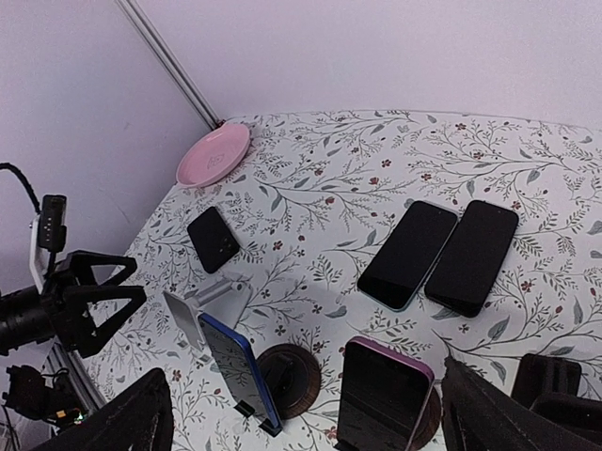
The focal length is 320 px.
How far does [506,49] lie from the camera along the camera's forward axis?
1.162 feet

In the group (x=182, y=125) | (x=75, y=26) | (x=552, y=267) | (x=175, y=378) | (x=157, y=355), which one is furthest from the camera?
(x=182, y=125)

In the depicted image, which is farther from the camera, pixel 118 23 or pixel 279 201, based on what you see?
pixel 118 23

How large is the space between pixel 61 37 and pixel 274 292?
709mm

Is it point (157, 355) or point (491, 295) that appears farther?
point (157, 355)

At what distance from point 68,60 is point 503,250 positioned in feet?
2.855

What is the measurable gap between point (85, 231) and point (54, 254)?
0.470 m

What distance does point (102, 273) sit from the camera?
64.6cm

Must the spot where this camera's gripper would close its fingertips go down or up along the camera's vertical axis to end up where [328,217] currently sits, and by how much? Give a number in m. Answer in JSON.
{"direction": "up", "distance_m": 0.061}

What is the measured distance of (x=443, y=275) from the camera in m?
0.338

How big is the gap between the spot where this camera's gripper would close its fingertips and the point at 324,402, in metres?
0.264

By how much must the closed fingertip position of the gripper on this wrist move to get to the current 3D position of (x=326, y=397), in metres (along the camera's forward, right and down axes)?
(0.223, 0.026, 0.139)

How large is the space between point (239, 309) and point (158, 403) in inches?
14.23

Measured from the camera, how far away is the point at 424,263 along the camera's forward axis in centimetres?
35.5

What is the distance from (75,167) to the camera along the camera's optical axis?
593 mm

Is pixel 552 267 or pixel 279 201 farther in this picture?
pixel 279 201

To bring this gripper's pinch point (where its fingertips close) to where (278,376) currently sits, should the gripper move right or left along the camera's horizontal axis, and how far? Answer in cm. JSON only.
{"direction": "left", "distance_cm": 2.8}

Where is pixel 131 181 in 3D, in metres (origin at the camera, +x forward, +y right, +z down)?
(0.718, -0.427, -0.104)

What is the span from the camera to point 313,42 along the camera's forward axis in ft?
1.710

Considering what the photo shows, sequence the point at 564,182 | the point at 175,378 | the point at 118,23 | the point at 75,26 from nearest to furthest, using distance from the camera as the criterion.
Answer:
the point at 564,182 → the point at 175,378 → the point at 75,26 → the point at 118,23

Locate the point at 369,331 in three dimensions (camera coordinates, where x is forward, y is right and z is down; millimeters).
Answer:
(345, 76, 122)

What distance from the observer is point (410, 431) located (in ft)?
0.656

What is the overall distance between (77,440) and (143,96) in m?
0.819

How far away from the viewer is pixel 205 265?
20.11 inches

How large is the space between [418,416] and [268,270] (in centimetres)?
30.7

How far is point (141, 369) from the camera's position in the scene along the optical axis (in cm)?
43.8

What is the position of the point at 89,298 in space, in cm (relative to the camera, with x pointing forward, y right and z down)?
(23.4, -18.7, 6.6)
